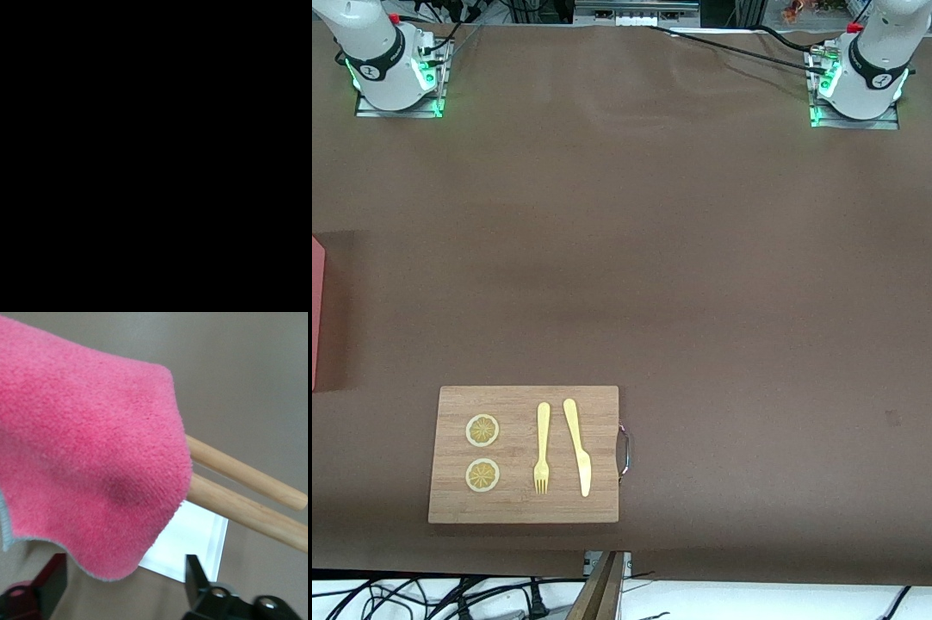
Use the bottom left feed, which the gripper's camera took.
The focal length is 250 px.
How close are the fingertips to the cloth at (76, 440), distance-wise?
0.098m

